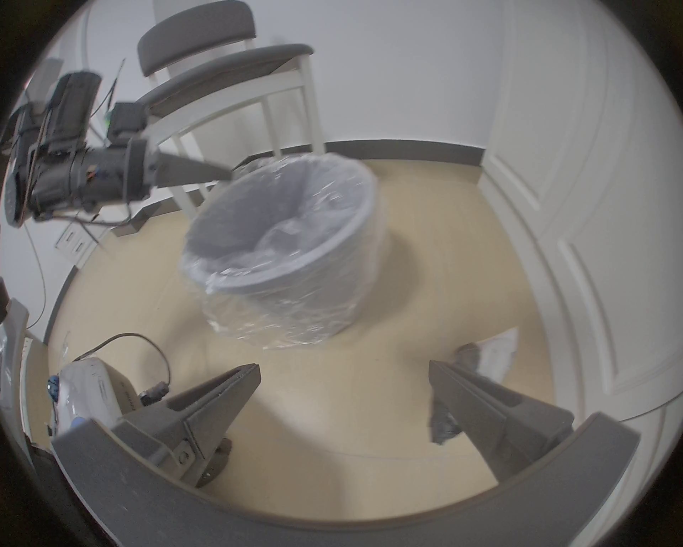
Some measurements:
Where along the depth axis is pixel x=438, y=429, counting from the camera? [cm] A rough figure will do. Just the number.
17

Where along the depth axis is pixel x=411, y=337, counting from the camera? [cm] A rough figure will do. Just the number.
32

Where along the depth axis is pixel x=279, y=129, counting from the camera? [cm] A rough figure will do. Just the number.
69

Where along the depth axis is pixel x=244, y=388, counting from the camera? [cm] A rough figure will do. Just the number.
7

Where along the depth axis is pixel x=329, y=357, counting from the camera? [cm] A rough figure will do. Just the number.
32

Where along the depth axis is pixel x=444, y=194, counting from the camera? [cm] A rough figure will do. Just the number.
55

